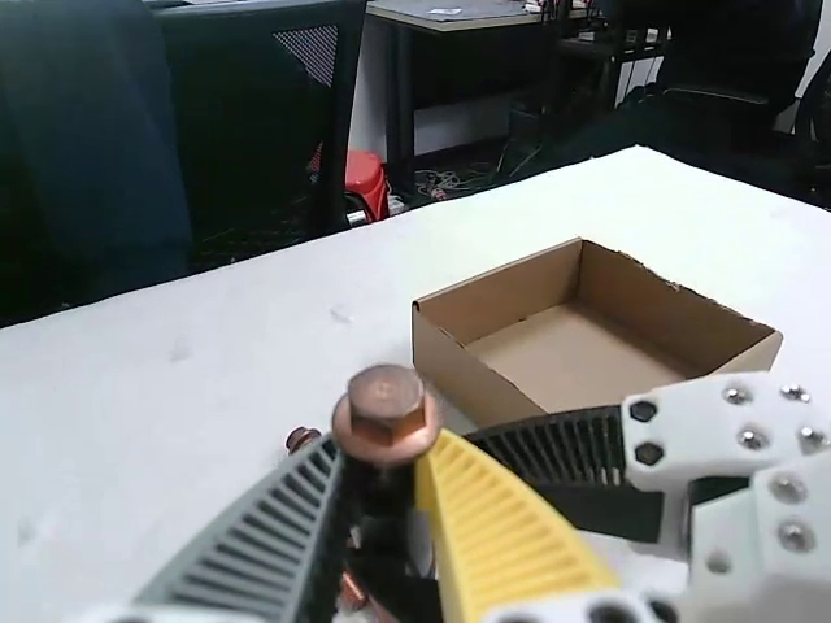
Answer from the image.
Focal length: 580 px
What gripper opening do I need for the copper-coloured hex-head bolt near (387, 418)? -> 0.8 inches
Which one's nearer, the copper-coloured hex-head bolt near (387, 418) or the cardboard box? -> The copper-coloured hex-head bolt
